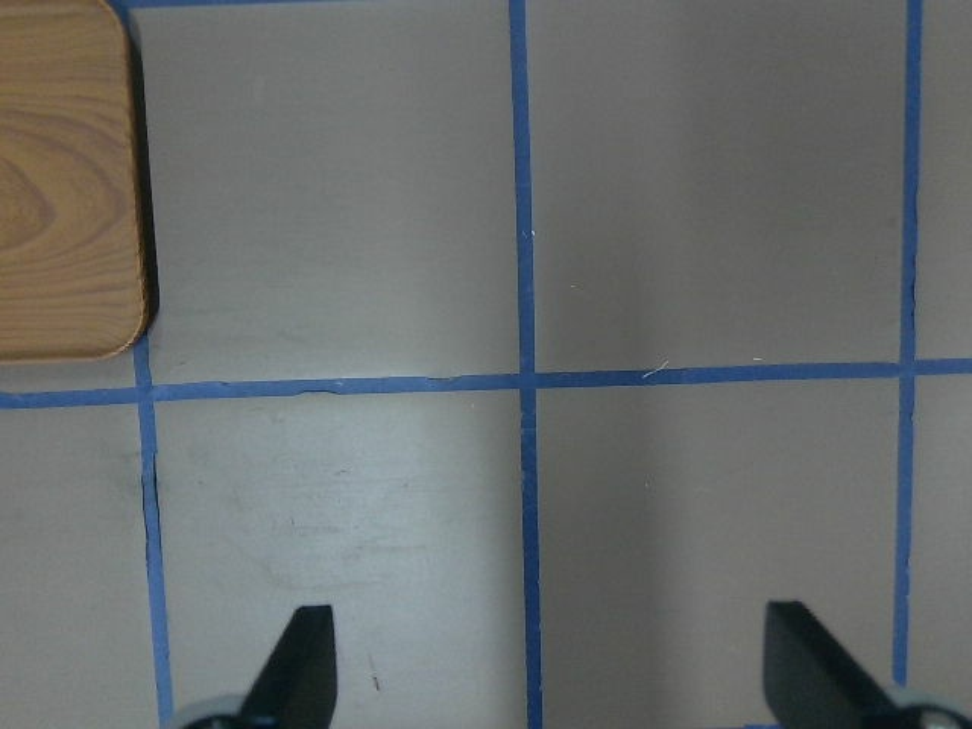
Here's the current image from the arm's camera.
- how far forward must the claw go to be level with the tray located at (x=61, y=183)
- Approx. 28.4 centimeters.
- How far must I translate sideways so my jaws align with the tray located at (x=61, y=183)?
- Left: 27.5 centimeters.
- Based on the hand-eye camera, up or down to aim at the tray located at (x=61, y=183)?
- Up.
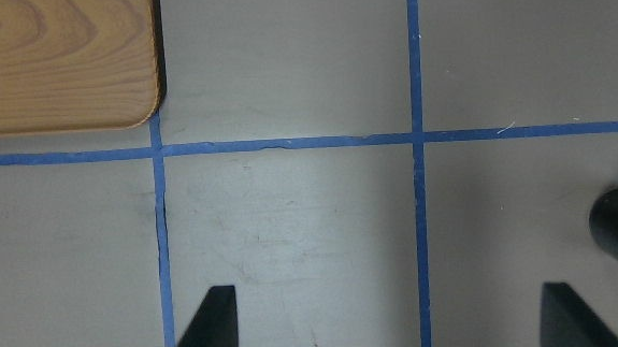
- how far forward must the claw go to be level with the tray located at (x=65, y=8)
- Approx. 30.6 centimeters.
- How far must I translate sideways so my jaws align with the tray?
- Left: 26.9 centimeters.
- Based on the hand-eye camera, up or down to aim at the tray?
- Up.
